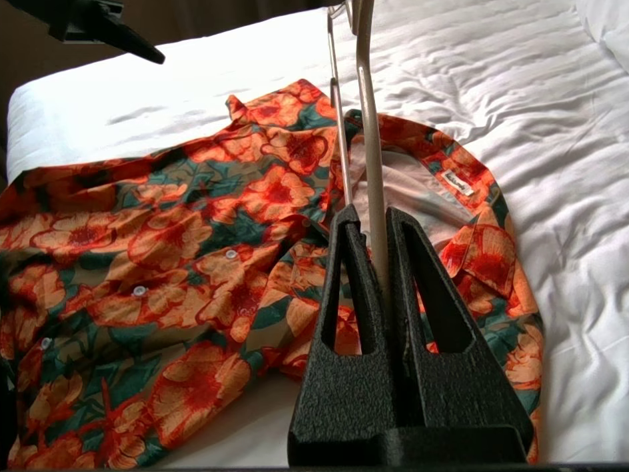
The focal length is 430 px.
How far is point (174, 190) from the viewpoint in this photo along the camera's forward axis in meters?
0.603

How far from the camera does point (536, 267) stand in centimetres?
48.8

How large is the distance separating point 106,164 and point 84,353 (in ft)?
0.945

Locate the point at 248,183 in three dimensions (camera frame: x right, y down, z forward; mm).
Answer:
(-92, -75, 615)

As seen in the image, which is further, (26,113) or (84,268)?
(26,113)

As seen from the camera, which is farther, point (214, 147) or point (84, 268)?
point (214, 147)

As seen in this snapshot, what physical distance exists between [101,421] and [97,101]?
1.917 feet

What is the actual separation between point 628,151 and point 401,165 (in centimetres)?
35.1

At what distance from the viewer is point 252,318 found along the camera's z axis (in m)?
0.451

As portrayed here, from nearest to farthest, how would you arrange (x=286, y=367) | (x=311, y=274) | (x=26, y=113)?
(x=286, y=367) < (x=311, y=274) < (x=26, y=113)

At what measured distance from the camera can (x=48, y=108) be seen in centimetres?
78.5

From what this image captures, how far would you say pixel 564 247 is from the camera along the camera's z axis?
0.506 meters

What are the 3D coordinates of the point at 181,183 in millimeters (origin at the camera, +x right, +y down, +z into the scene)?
(-187, -75, 618)

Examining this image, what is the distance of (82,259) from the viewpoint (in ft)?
1.723

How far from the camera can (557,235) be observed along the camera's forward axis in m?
0.518

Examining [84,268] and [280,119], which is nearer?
[84,268]

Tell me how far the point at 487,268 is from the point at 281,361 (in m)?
0.249

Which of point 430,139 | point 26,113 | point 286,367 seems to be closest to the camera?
point 286,367

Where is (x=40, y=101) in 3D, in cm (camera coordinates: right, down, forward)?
(-49.4, -24.3, 80.1)

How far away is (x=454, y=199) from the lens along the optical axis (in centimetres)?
57.0

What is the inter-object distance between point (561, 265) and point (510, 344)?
14.8 centimetres

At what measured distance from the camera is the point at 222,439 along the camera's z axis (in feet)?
1.264

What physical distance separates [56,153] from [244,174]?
0.316 metres
